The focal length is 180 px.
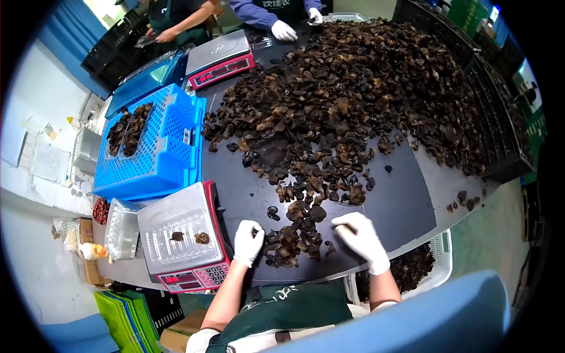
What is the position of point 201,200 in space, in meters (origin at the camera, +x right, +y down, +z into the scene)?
(-0.197, 0.056, 0.451)

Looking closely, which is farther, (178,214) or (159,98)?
(159,98)

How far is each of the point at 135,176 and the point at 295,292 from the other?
1.819ft

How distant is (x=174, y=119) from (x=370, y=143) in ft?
2.17

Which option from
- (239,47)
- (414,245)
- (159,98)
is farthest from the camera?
(239,47)

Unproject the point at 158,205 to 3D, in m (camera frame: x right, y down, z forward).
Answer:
(-0.356, 0.081, 0.463)

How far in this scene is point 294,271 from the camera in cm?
46.6

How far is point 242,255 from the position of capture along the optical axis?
1.365 ft

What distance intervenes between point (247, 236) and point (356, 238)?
10.39 inches

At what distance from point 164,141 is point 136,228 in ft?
1.30

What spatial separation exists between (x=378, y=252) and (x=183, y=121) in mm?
717

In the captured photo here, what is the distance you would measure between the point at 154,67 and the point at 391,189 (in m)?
1.10

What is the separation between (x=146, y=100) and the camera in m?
0.54

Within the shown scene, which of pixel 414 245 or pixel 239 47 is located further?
pixel 239 47

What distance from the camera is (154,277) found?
50.9cm

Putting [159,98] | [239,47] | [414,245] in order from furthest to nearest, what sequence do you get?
[239,47]
[159,98]
[414,245]

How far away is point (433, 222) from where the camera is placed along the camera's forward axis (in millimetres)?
423

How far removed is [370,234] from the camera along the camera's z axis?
1.125 ft

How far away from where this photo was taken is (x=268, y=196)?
53.6 cm

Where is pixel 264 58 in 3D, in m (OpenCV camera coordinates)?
(-0.051, -0.544, 0.684)

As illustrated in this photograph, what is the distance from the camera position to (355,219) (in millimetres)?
365

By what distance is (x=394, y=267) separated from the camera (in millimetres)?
683

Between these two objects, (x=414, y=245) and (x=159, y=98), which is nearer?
(x=414, y=245)
